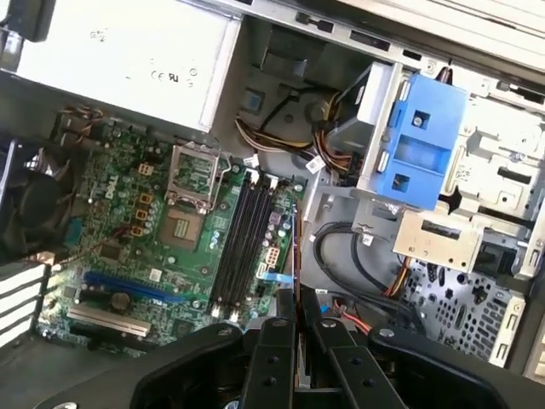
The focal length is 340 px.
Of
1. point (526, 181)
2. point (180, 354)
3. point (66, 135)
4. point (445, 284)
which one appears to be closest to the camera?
point (180, 354)

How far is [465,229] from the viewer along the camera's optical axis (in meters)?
0.236

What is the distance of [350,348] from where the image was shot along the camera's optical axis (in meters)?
0.098

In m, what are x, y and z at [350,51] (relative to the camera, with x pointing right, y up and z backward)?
(0.052, 0.105, -0.225)

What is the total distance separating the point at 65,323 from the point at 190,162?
22.9 centimetres

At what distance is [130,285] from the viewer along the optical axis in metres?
0.367

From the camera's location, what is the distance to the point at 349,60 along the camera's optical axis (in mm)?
245

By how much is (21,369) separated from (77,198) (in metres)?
0.173

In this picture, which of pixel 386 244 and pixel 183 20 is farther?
pixel 386 244

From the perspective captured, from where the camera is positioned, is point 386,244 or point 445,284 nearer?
point 445,284

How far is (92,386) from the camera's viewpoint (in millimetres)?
81

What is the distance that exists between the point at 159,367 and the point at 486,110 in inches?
9.95

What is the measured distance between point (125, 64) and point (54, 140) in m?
0.126

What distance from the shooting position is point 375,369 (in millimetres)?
85

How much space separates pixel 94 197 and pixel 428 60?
340 mm

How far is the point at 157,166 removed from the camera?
364 millimetres

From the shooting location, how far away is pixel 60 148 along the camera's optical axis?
273 millimetres

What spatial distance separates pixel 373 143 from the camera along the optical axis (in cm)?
22.2

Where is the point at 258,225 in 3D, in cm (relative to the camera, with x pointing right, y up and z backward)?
(-1.6, -1.8, -36.8)

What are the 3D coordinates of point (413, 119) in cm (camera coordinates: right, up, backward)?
(9.4, 5.9, -22.4)

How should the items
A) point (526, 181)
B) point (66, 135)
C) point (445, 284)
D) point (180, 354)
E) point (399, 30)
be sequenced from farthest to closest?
1. point (445, 284)
2. point (66, 135)
3. point (526, 181)
4. point (399, 30)
5. point (180, 354)

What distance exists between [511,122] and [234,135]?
254 millimetres

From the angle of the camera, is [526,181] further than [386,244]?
No
